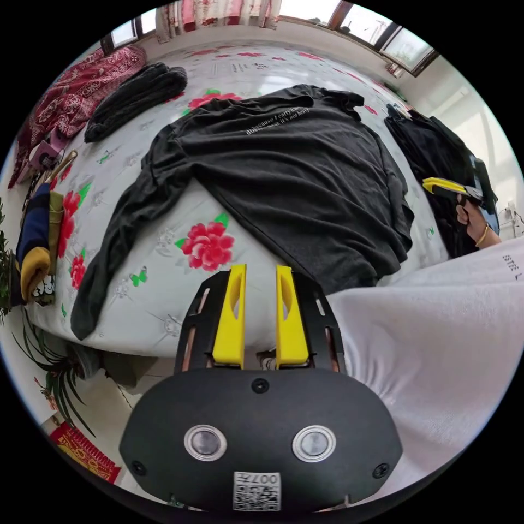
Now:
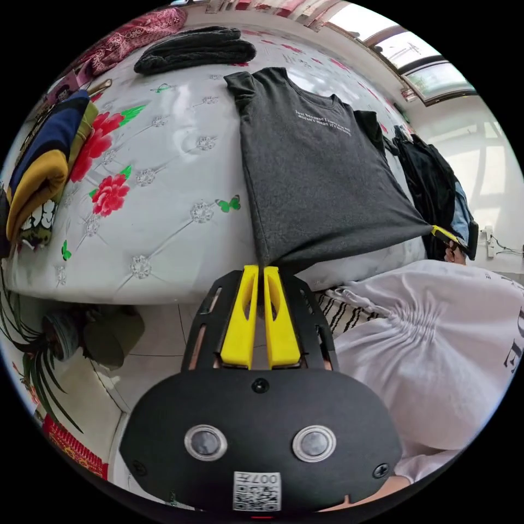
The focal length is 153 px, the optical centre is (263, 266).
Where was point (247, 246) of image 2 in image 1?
[155, 318]
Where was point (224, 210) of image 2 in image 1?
[135, 284]
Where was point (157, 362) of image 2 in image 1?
hidden
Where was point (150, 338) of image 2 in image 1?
[166, 362]
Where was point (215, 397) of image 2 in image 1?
on the gripper
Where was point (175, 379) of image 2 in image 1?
on the gripper
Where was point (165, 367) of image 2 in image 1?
hidden
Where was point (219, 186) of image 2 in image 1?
[131, 261]
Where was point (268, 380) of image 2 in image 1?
on the gripper
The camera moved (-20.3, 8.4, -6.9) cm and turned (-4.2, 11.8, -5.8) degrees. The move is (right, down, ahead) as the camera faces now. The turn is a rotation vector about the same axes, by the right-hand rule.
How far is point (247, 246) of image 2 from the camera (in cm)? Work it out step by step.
In image 1: (155, 318)
Lens distortion: too large to triangulate
Depth ≈ 24.3 cm
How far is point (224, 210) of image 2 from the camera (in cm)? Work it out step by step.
In image 1: (135, 284)
Lens distortion: too large to triangulate
Depth ≈ 23.3 cm
